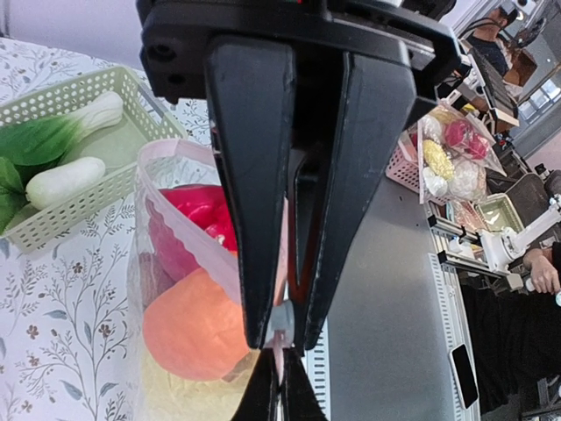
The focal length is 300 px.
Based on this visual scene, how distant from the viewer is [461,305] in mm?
641

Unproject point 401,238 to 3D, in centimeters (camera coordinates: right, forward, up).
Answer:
(28.8, 65.2, -7.3)

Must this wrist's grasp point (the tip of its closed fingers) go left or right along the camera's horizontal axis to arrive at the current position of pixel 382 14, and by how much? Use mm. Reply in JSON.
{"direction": "right", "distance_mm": 30}

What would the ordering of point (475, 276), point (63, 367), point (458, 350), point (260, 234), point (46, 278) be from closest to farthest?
point (260, 234)
point (63, 367)
point (46, 278)
point (458, 350)
point (475, 276)

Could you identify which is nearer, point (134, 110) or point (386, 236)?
point (134, 110)

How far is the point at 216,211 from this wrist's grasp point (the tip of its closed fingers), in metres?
0.12

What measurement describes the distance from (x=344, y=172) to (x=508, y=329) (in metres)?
1.02

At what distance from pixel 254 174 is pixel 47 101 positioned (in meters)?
0.48

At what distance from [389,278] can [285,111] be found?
577 millimetres

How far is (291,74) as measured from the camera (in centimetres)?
6.1

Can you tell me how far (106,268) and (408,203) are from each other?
27.64 inches

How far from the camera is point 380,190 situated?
709 mm

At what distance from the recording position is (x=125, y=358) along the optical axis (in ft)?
0.97

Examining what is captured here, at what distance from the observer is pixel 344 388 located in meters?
0.40

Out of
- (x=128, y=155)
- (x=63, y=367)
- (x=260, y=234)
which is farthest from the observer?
(x=128, y=155)

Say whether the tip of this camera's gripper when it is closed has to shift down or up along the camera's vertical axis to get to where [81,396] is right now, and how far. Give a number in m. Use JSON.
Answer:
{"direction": "down", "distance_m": 0.168}

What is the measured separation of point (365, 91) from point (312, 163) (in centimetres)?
4.4

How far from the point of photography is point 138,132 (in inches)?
18.54

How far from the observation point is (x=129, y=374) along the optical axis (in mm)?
287

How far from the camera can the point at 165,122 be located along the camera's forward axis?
42.3 cm

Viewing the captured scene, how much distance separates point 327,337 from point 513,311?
0.76 metres

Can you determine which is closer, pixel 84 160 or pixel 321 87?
pixel 321 87

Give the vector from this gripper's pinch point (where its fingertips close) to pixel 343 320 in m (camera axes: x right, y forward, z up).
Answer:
(0.109, 0.372, -0.138)

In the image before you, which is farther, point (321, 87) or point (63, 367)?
point (63, 367)

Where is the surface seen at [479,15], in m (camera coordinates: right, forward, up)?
(0.440, 0.457, 0.417)

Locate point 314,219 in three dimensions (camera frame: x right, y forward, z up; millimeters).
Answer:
(9, 74, -3)

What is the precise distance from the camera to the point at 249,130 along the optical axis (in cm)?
6.2
